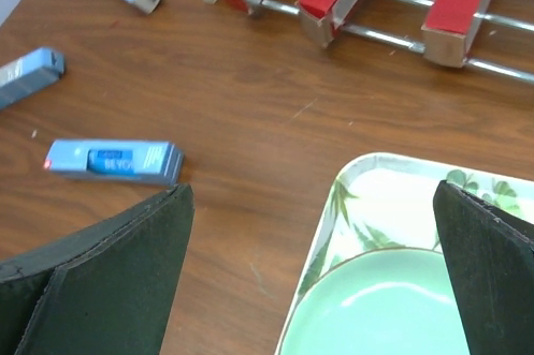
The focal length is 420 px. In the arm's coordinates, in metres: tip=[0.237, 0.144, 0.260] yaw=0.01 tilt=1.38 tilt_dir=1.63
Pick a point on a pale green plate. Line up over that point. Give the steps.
Pale green plate: at (377, 327)
Going straight down, the gripper lands at: (385, 294)
Offset right in the picture ≈ -0.009 m
Offset up in the picture ≈ -0.026 m
Picture right, in the arm's axes = (cos(yaw), sin(yaw)) = (cos(0.01), sin(0.01)) = (1.000, 0.010)
Picture up, in the arm's axes = (-sin(yaw), cos(yaw)) = (-0.010, 1.000)
Move = offset right × picture right + offset up × picture up = -0.009 × (1.000, 0.010) + (-0.026) × (-0.010, 1.000) = (-0.009, -0.026) m
New position = tip + move = (0.237, 0.144) + (-0.009, -0.026) = (0.228, 0.118) m
Distance to move = √((-0.009)² + (-0.026)²) = 0.028 m
Lined up to begin with (within 0.02 m)? 0.028 ≥ 0.02, so no
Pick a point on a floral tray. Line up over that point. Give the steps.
Floral tray: at (377, 208)
Going straight down, the gripper lands at: (385, 294)
Offset right in the picture ≈ -0.003 m
Offset up in the picture ≈ 0.078 m
Picture right, in the arm's axes = (cos(yaw), sin(yaw)) = (cos(0.01), sin(0.01)) = (1.000, 0.010)
Picture up, in the arm's axes = (-sin(yaw), cos(yaw)) = (-0.010, 1.000)
Move = offset right × picture right + offset up × picture up = -0.003 × (1.000, 0.010) + 0.078 × (-0.010, 1.000) = (-0.004, 0.078) m
New position = tip + move = (0.237, 0.144) + (-0.004, 0.078) = (0.233, 0.222) m
Distance to move = √((-0.004)² + 0.078²) = 0.078 m
Lined up to begin with (within 0.02 m)? 0.078 ≥ 0.02, so no
